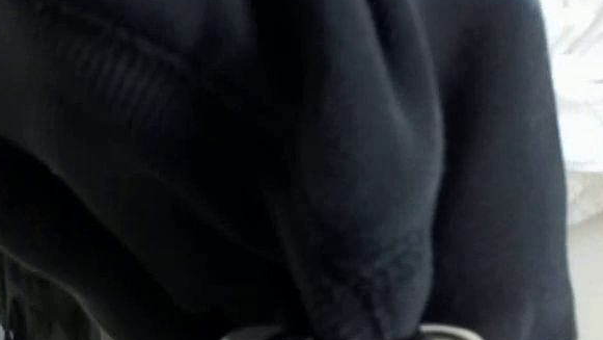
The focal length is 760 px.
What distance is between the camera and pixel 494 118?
0.489 feet

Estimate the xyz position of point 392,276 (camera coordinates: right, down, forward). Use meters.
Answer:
(0.015, 0.018, 0.128)

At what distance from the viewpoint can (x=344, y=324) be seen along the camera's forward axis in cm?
12.7

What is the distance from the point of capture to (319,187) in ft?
0.41

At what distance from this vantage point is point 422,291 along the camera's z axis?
13.4 centimetres

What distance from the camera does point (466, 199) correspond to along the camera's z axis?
148mm

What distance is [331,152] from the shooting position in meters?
0.12

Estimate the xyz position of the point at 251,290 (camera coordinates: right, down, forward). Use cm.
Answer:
(-1.0, 2.3, 14.6)

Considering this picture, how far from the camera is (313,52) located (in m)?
0.12

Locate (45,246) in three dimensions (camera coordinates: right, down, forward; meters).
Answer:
(-0.054, 0.016, 0.155)

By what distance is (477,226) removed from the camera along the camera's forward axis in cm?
14.8

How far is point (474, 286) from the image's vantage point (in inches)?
5.84

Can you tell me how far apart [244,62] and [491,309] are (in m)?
0.07
